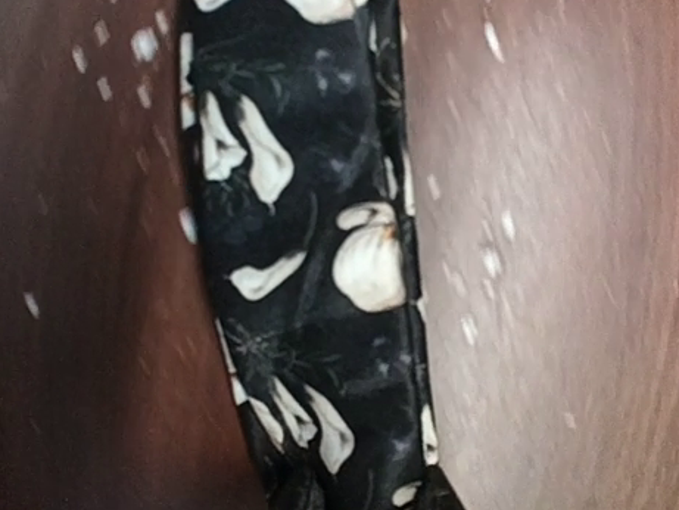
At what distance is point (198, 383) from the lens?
0.325ft

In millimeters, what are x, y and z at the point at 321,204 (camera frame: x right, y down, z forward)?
(-3, -9, 91)

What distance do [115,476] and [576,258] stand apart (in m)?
0.12

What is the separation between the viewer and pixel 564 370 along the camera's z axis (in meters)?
0.10

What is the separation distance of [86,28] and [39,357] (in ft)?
0.24

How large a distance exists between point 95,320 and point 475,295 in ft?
0.27

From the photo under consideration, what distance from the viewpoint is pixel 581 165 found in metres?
0.10

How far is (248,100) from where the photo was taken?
0.09 m

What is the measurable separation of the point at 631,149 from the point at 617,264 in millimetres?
27

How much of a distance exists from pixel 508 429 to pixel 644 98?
0.281 ft

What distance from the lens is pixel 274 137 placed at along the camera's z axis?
0.09 metres

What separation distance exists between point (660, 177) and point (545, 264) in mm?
39

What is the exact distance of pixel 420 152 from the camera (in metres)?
0.10

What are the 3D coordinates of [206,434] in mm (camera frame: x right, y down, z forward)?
(-29, 39, 100)

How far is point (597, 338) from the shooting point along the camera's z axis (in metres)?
0.10

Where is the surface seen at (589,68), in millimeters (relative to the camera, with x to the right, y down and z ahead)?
(58, -43, 99)

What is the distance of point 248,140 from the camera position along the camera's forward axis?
0.301 ft

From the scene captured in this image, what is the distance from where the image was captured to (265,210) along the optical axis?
0.302 feet
